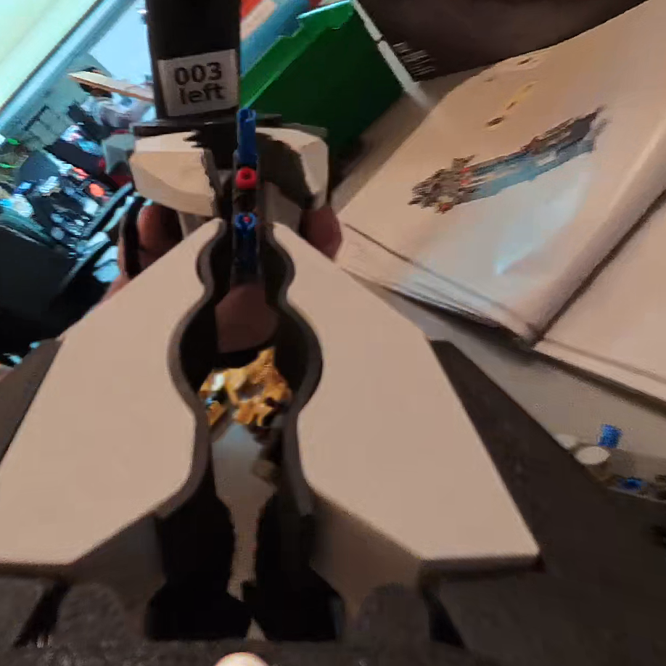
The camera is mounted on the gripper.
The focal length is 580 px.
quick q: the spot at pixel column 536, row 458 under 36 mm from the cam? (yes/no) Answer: No
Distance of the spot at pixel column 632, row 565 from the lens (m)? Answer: ~0.071 m
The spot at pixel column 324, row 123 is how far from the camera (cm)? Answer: ~56.3 cm
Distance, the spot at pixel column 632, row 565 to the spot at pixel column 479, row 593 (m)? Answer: ~0.018 m
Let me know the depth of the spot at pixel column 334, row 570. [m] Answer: ~0.075 m
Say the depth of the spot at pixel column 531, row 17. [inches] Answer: ~16.2 in
